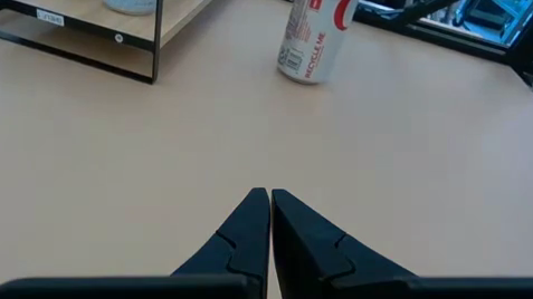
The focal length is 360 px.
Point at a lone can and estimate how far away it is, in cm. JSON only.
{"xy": [316, 22], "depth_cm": 39.3}
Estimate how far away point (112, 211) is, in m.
0.244
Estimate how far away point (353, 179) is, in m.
0.323
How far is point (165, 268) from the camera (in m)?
0.219
